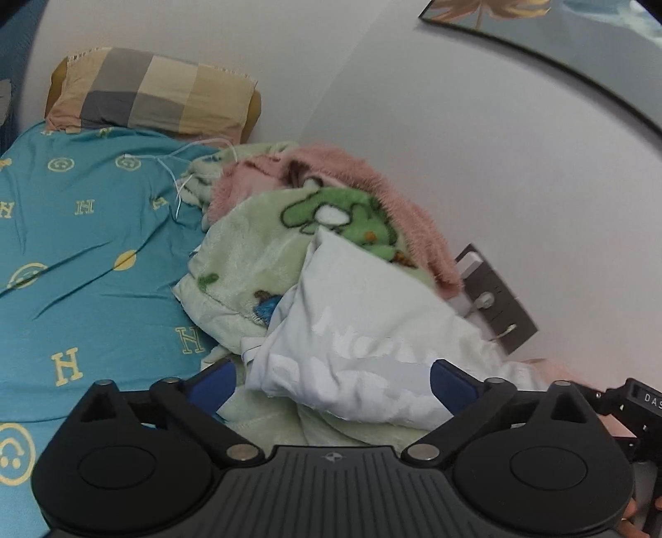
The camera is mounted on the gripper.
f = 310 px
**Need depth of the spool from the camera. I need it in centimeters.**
spool not found

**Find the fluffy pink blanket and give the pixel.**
(331, 169)

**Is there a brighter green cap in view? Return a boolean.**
false

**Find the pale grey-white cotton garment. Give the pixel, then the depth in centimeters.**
(364, 331), 29.0 cm

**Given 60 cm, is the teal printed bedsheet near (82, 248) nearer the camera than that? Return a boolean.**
true

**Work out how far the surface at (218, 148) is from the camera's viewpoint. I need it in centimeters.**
85.9 cm

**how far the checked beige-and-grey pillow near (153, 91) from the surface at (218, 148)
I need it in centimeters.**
30.7 cm

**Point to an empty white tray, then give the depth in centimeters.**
not visible

